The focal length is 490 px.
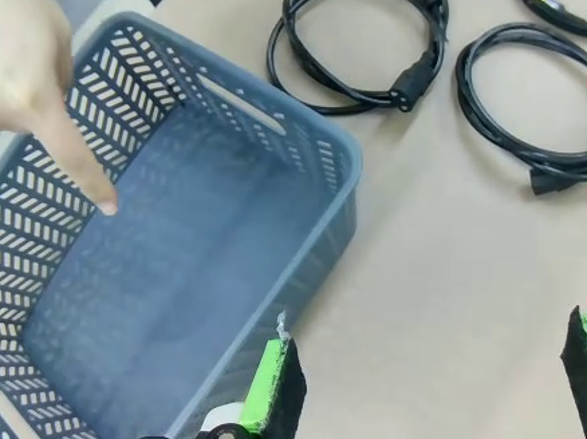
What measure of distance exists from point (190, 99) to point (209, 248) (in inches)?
5.12

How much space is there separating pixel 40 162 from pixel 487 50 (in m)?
0.38

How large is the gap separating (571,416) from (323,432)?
0.19 m

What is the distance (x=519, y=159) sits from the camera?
14.15 inches

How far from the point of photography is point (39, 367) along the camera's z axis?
39.3 cm

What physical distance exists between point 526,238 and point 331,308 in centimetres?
15.9

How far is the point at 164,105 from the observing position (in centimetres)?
41.5

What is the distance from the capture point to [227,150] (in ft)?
1.33

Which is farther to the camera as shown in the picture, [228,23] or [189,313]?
[228,23]

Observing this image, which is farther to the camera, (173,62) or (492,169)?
(492,169)

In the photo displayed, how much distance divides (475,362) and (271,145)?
0.740 ft

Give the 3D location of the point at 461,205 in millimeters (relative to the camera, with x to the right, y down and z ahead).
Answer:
(130, -10, 361)

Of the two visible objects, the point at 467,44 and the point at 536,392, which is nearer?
the point at 536,392

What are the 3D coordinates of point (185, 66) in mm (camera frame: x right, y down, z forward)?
(-78, -108, 329)

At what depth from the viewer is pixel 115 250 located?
0.41 m

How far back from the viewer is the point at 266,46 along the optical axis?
43.2 centimetres

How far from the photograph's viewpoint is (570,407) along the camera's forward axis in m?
0.30

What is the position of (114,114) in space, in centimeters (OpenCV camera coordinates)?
(-14.7, -8.4, 37.3)

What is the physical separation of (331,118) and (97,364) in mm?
292

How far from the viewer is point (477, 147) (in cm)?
36.9

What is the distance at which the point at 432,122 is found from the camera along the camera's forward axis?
0.38 metres

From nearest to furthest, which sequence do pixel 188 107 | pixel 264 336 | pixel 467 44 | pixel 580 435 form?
pixel 264 336, pixel 580 435, pixel 467 44, pixel 188 107

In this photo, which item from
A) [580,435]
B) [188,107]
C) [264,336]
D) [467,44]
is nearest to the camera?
[264,336]
